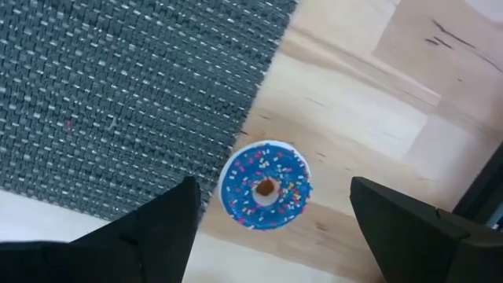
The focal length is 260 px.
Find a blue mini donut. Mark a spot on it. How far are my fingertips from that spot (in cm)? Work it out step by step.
Where the fingertips would meet: at (278, 187), depth ~ 10.9 cm
Blue mini donut: at (269, 161), depth ~ 12.7 cm
Forward = object depth - fingertip depth = 12.7 - 10.9 = 1.8 cm
Right of the fingertips ~ -0.3 cm
Down from the fingertips ~ -1.0 cm
Distance = sqrt(forward**2 + right**2 + down**2) = sqrt(1.8**2 + (-0.3)**2 + (-1.0)**2) = 2.1 cm
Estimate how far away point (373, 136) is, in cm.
14.6
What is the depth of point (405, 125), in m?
0.146
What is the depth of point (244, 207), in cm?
13.2
